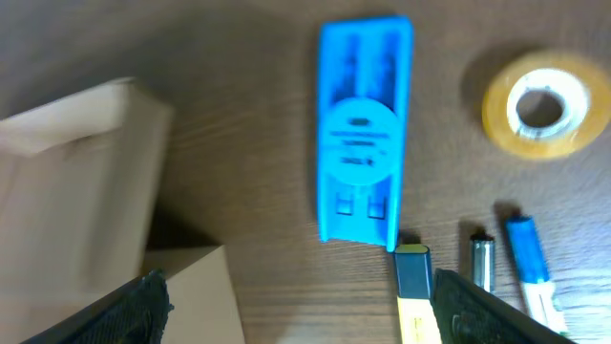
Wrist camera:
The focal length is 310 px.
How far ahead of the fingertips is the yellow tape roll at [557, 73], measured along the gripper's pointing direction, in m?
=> Around 0.097 metres
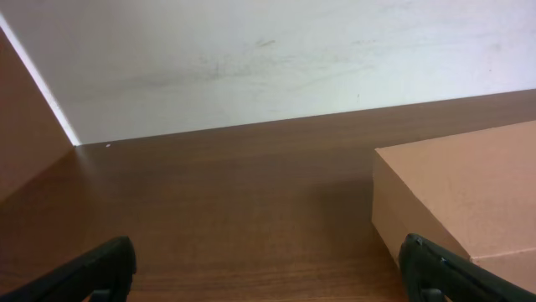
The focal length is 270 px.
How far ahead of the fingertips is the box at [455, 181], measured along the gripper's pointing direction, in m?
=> Around 0.108 metres
